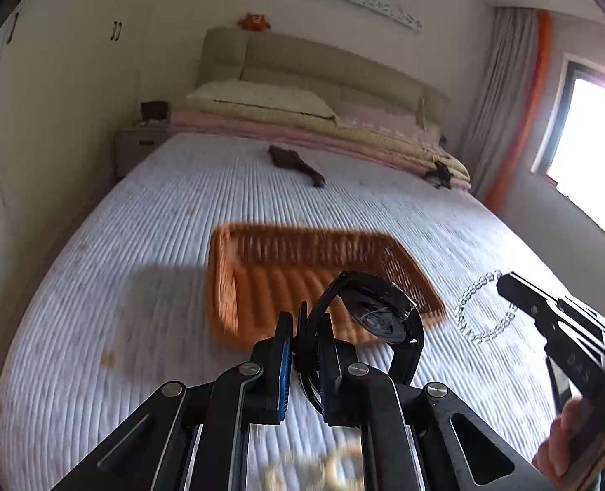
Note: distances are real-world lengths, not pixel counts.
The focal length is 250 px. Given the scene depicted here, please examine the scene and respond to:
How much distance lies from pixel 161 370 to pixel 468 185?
176.4cm

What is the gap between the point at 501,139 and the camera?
1509 millimetres

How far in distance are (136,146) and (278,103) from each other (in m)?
0.98

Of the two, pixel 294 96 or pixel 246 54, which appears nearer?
pixel 294 96

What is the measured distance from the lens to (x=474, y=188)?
1.83 metres

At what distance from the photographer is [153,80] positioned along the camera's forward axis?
1310mm

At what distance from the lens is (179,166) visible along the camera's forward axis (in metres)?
0.62

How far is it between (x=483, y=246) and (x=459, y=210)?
0.33 meters

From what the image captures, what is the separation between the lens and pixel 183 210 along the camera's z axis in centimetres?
44.7

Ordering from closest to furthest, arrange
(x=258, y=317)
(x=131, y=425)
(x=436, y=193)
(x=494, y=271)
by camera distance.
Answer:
(x=131, y=425) → (x=258, y=317) → (x=494, y=271) → (x=436, y=193)

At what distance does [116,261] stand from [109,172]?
1.47 meters

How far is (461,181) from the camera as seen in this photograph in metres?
1.34

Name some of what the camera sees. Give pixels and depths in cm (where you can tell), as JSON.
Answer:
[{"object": "orange wicker basket", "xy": [311, 254], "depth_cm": 38.0}, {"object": "bracelet", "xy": [476, 308]}, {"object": "nightstand", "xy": [134, 147], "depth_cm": 129.0}, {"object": "black wristwatch", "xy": [380, 308]}, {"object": "dark brown brush", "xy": [295, 164], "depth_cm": 79.4}]

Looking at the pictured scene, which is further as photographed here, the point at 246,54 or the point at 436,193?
the point at 246,54

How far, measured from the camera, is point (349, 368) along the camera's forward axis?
77 millimetres

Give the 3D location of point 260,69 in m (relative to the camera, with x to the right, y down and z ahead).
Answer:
(-0.271, -1.122, 1.324)

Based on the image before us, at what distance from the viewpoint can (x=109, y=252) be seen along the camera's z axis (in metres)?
0.31

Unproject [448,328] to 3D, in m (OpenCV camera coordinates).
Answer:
(0.239, 0.135, 0.352)
